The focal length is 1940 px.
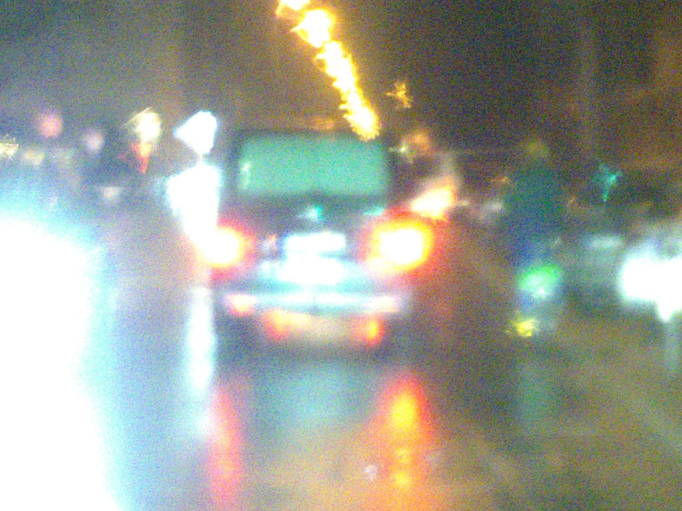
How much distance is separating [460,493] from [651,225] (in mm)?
8440

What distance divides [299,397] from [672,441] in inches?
274

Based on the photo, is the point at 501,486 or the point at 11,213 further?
the point at 11,213

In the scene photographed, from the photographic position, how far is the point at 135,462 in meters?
9.29

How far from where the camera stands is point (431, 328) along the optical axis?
16.5m

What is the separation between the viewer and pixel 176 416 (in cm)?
1108

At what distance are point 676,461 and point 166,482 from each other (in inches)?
96.7

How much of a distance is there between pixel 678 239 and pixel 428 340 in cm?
231

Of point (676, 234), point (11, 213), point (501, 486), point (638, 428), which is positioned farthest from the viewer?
point (11, 213)

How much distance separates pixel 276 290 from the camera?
54.1 ft

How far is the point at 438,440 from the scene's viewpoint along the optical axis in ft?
33.1

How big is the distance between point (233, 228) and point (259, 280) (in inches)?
20.5

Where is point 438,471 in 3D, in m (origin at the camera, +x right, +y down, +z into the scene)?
(0.46, 1.01, 9.08)

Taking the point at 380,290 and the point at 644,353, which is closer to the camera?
the point at 644,353

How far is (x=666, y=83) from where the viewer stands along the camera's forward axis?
57.7 metres

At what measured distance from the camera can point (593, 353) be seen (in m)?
14.4

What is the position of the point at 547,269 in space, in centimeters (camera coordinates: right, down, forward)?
(175, 12, 1645)

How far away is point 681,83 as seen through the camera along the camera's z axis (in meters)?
53.6

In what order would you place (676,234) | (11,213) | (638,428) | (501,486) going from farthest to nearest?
(11,213) → (676,234) → (638,428) → (501,486)

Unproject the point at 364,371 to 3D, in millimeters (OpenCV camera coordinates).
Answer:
(205, 990, 16621)

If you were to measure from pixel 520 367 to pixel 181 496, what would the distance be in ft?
28.7

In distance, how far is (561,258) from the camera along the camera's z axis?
1640 cm
